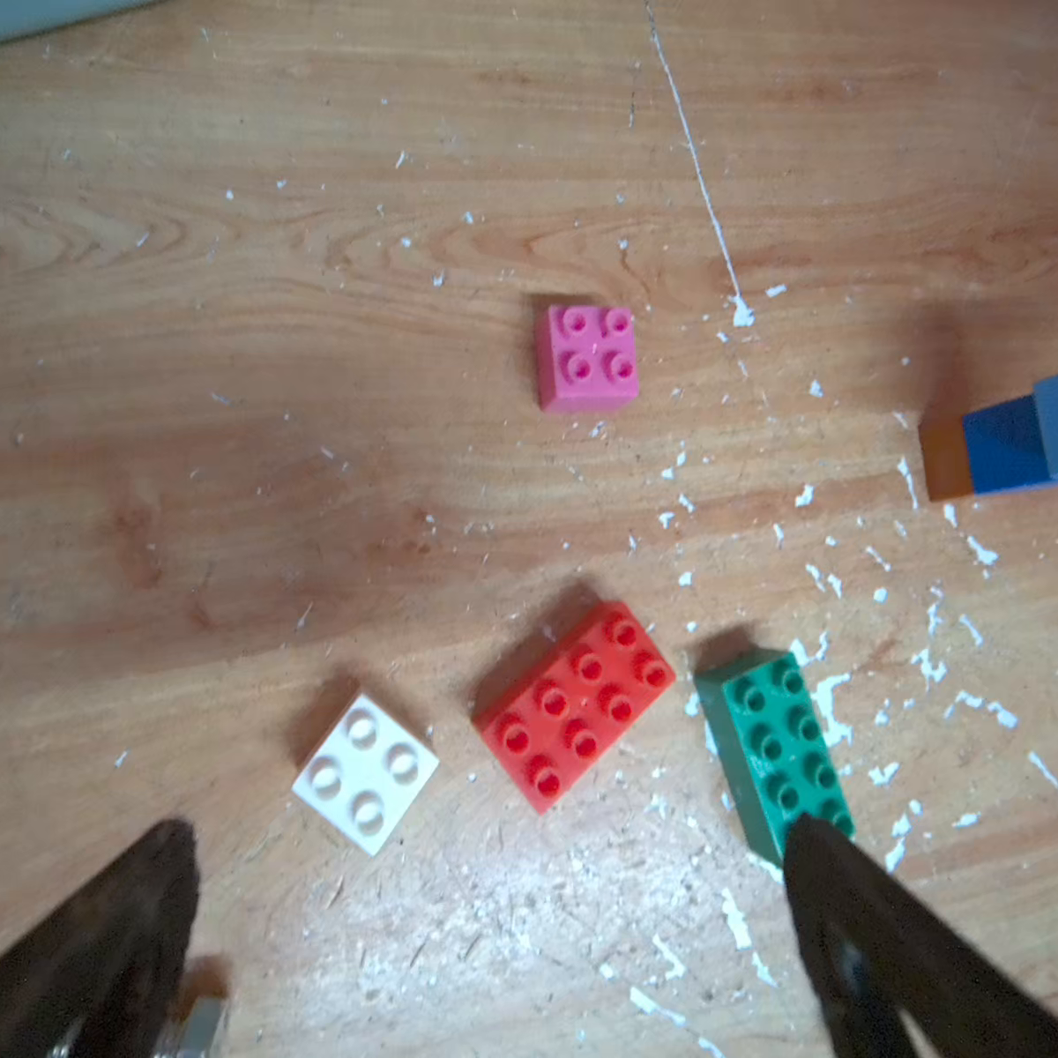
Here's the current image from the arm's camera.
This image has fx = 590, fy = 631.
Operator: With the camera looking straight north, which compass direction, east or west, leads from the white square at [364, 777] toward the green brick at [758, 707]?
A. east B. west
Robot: A
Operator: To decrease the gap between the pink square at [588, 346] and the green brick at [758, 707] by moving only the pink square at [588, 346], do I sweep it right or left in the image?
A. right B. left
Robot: A
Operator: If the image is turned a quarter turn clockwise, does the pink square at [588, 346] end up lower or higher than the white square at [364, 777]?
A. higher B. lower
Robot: B
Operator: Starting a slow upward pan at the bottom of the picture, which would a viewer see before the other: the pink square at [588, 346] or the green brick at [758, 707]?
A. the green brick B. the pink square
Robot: A
